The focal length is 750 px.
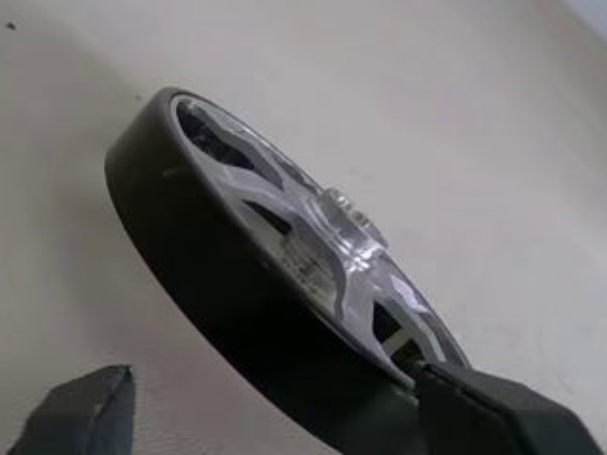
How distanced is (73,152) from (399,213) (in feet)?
0.39

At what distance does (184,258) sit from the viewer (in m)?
0.12

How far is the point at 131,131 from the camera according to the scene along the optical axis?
5.30 inches

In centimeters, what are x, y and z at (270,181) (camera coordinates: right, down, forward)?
(-0.8, -1.0, 16.6)

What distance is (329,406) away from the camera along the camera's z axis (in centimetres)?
12.3

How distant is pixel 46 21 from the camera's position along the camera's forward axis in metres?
0.17

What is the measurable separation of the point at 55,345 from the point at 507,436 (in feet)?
0.23

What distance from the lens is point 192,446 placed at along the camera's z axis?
4.67 inches

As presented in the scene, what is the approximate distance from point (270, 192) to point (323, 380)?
4.8cm

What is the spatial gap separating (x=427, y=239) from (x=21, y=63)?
0.14 m

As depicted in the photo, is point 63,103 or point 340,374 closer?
point 340,374

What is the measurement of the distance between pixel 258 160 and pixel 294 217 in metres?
0.02

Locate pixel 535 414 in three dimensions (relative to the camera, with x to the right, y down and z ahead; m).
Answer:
(0.024, 0.019, 0.080)

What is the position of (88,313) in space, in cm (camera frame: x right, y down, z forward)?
(-3.7, 1.4, 12.3)

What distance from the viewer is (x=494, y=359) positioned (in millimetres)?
225

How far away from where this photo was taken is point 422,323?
17.3 cm

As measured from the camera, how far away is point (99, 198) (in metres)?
0.14

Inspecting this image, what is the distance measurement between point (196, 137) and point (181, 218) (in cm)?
4.3

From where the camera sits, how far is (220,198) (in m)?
0.12
